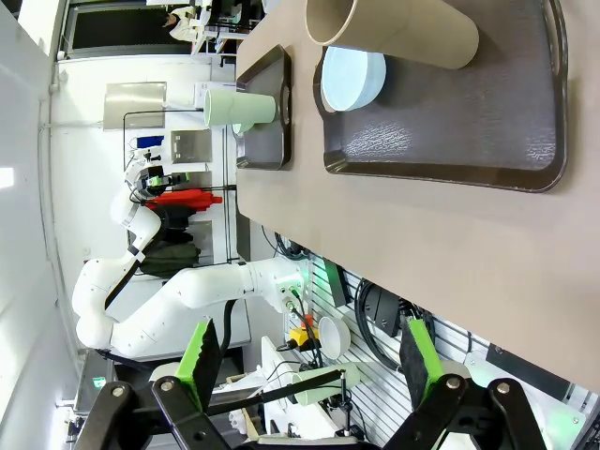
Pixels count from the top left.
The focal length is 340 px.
**Question:** Tell me the distance between the surface at <232, 193> and the surface at <202, 257>.
**Answer:** Roughly 97 centimetres

**Question:** what depth is the surface at <273, 412> at
**Answer:** Roughly 130 centimetres

**Question:** Determine whether the surface at <232, 193> is positioned at a distance of less than 1000 centimetres from the camera.
**Answer:** Yes

